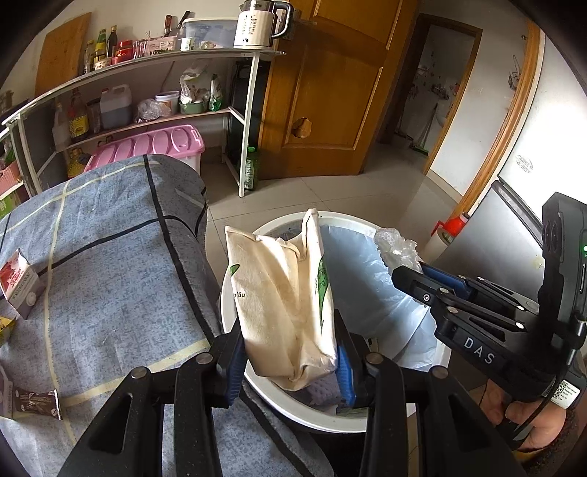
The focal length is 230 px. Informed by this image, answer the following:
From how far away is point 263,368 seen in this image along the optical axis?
90mm

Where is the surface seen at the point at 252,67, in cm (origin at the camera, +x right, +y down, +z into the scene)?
(-14.5, -72.4, 62.7)

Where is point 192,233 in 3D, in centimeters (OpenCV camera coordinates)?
(-12.3, -2.8, 26.0)

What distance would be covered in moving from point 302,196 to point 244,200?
0.325 metres

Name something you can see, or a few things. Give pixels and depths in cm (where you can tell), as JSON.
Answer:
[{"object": "cream paper bag", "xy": [282, 304], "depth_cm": 10.3}, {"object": "table", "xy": [109, 257], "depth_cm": 17.2}, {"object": "brown wrapper", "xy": [37, 401]}, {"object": "small red carton", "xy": [18, 282]}]

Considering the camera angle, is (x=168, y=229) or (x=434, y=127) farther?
(x=434, y=127)

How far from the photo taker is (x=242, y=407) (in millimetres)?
124

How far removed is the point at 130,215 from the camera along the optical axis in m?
0.213

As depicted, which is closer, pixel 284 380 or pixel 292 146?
pixel 284 380

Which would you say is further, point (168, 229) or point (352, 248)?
point (352, 248)

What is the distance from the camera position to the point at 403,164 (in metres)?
2.034

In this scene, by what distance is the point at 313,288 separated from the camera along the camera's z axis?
0.340 feet

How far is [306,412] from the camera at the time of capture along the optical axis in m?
0.127

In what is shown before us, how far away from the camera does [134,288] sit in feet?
0.524

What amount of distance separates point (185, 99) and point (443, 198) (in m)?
2.217

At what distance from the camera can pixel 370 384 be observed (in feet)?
0.221

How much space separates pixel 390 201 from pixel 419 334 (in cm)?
137.1

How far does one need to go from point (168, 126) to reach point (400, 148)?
2.698 m
